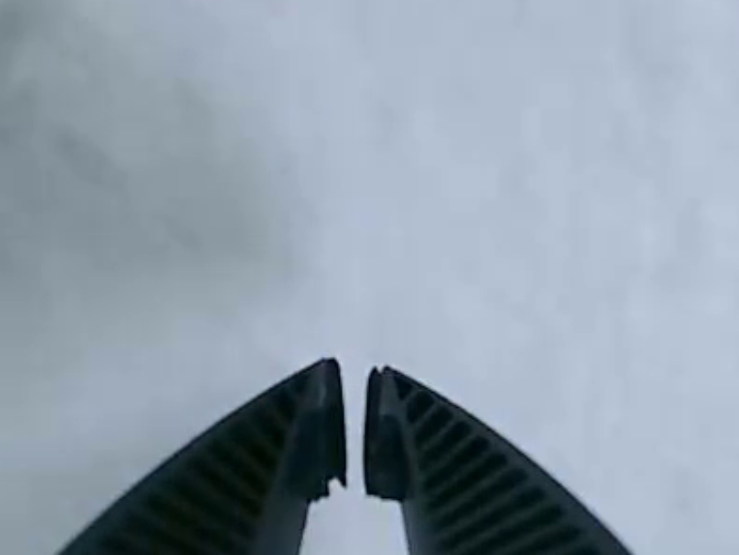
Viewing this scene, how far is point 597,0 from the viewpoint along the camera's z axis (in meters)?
0.183

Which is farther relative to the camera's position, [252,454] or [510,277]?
[510,277]

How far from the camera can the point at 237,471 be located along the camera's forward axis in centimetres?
11.0

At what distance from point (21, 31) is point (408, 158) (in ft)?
0.268

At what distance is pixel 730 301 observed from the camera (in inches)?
8.06

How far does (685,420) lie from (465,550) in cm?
13.4

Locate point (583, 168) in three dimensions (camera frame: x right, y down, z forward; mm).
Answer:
(48, -25, 192)

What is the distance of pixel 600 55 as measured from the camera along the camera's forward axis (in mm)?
186

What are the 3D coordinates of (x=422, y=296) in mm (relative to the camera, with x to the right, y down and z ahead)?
(12, 4, 194)

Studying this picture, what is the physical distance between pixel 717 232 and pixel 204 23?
12.5cm

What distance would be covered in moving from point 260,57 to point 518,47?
2.15 inches

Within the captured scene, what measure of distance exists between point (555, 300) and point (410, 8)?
0.074 m

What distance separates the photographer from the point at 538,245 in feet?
0.639

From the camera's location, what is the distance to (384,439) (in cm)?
12.2

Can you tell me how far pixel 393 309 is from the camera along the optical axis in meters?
0.194

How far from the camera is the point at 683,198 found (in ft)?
0.648

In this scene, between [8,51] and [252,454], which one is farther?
[8,51]

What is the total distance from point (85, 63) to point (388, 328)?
3.35 inches

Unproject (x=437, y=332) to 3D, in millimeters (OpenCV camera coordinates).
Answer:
(16, 13, 197)

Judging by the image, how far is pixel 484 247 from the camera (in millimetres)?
193

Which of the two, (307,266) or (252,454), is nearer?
(252,454)
